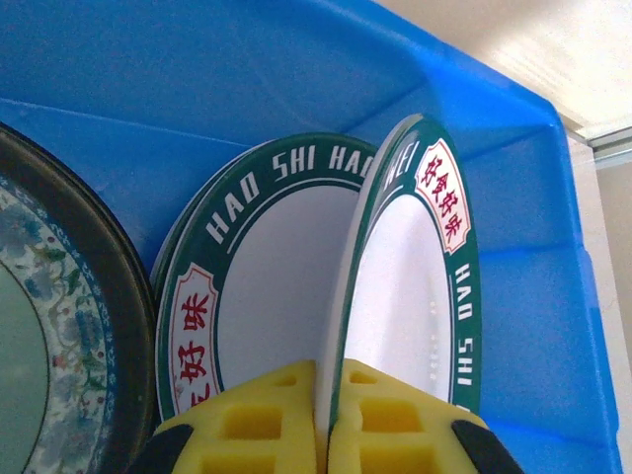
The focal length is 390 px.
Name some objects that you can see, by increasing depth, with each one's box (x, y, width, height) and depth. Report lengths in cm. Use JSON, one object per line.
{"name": "floral plate dark rim", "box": [0, 123, 155, 351], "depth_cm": 11.2}
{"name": "blue plastic bin", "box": [0, 0, 621, 474], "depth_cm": 14.5}

